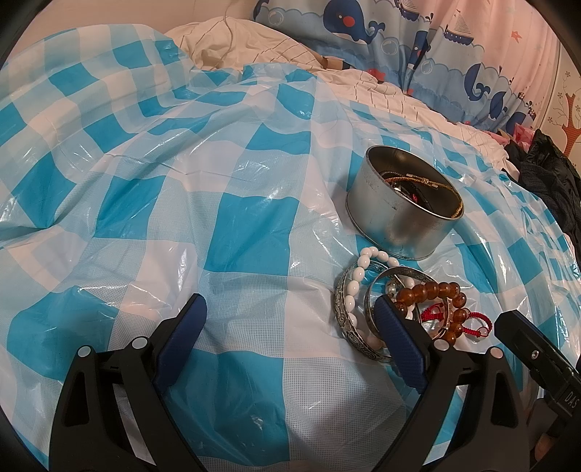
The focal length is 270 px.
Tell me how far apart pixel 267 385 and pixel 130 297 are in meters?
0.068

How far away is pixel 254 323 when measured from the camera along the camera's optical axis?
88mm

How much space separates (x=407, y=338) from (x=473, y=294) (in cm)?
9.9

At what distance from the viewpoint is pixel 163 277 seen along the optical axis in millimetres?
93

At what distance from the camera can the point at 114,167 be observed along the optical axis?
102 mm

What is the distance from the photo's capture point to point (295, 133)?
17.3 cm

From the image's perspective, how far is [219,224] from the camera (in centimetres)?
11.6

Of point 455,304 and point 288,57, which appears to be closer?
point 455,304

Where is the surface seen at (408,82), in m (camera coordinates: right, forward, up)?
(0.412, 0.571, 0.541)

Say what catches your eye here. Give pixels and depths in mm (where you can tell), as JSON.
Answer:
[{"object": "white bead bracelet", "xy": [358, 280]}, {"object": "round metal tin", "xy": [401, 214], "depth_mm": 113}, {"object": "amber bead bracelet", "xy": [436, 292]}, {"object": "blue-and-white checked plastic sheet", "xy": [218, 218], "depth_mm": 117}]

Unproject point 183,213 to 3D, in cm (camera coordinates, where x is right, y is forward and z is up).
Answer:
(-5.7, 11.3, 1.4)

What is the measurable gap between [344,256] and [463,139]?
65.7cm

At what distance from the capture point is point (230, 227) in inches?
4.54

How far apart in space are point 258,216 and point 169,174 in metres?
0.064

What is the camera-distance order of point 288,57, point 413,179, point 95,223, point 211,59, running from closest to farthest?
point 95,223, point 413,179, point 211,59, point 288,57

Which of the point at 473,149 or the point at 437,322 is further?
the point at 473,149

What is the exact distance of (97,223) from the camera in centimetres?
9.8

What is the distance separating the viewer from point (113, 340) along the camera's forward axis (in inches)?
2.56
